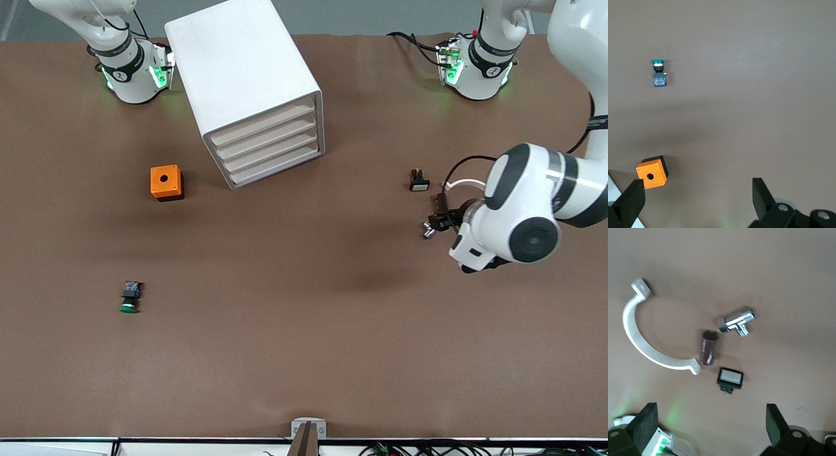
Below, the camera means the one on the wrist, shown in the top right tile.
Which is farther out, the orange box near (651,172) or the spot at pixel (701,218)?
Answer:
Farther: the spot at pixel (701,218)
Identify whichever of the spot at pixel (612,127) and the spot at pixel (752,215) lies farther from the camera.
Answer:
the spot at pixel (752,215)
If I'm looking through this camera, how far away is the spot at pixel (613,154)?
Answer:
It's roughly 60 cm from the lens.
Please report the distance between the lens and the spot at pixel (778,141).
Answer:
63 cm.
